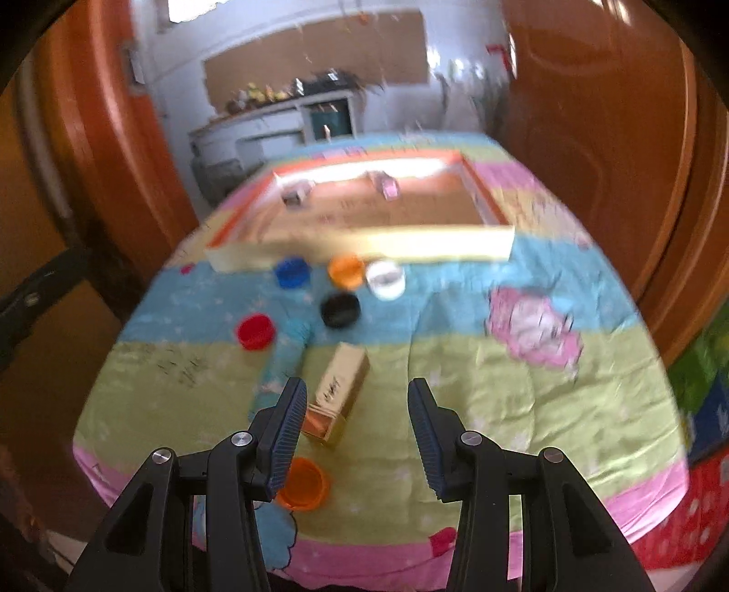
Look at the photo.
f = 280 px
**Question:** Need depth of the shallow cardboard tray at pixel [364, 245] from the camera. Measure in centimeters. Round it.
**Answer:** Its depth is about 24 cm.

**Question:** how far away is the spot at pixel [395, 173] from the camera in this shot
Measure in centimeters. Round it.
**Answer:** I'd say 39 cm.

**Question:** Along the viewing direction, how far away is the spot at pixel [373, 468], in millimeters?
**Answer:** 134 mm, roughly.

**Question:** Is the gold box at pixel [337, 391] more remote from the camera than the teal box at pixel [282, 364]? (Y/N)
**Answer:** N.

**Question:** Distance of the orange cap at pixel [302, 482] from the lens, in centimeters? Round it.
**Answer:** It's roughly 13 cm from the lens.

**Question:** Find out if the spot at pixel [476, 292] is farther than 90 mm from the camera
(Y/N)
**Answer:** Y.

